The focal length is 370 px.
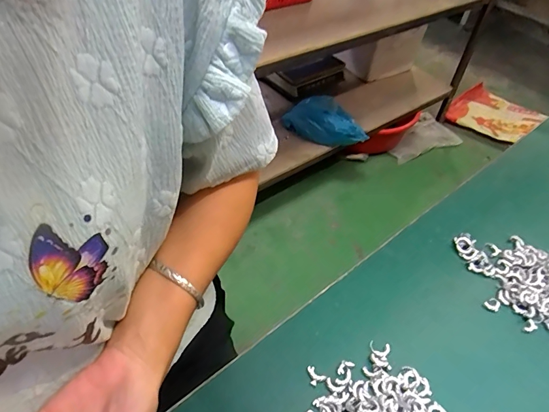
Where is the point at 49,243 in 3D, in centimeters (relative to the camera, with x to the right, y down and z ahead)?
(-10.6, 1.8, 17.6)

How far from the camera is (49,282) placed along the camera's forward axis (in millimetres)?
183

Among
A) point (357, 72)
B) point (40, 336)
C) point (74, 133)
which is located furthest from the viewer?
point (357, 72)

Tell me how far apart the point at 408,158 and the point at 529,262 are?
1258mm

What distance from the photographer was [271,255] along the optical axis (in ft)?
3.98

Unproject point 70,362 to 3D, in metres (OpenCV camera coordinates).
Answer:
(-0.155, 0.119, 0.283)

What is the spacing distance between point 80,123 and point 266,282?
37.95 inches

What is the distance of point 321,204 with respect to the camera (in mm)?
1390

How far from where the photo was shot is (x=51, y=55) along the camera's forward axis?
16.6 centimetres

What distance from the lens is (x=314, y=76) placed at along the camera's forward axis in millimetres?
1467

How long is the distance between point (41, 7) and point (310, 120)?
1136 millimetres

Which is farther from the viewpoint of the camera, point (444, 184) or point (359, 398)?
point (444, 184)

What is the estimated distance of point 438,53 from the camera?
196.5 cm

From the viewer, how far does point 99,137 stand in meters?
0.19

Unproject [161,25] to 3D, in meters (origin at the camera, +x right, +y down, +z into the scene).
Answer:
(-0.062, -0.100, 0.206)

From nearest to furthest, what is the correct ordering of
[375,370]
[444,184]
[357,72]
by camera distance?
[375,370] → [444,184] → [357,72]

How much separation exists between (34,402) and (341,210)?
1.18 metres

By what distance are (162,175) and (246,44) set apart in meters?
0.10

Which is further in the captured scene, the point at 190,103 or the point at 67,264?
the point at 190,103

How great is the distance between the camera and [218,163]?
0.33 m

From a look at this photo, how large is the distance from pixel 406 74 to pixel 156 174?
156.2 cm

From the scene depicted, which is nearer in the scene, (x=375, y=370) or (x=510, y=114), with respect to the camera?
(x=375, y=370)

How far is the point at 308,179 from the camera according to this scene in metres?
1.51
